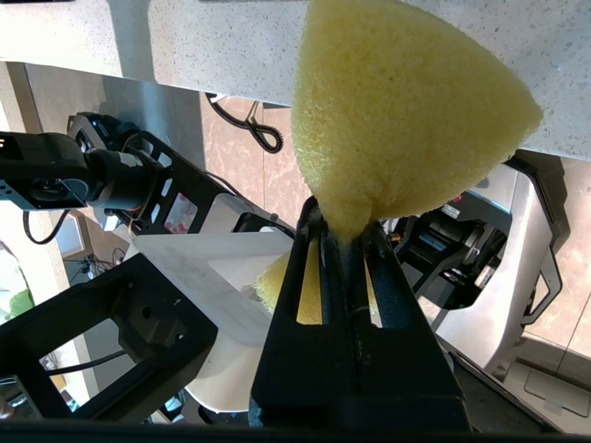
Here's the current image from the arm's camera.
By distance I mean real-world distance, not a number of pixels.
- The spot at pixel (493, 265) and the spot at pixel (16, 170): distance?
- 108.6 centimetres
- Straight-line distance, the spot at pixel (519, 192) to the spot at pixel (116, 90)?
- 229.6 centimetres
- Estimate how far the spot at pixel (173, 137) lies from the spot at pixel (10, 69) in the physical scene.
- 111.9 centimetres
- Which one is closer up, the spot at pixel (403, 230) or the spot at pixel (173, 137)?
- the spot at pixel (403, 230)
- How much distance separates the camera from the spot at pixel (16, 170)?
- 46.9 centimetres
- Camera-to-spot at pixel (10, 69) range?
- 102.9 centimetres
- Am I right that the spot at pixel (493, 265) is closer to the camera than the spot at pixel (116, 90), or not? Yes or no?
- yes
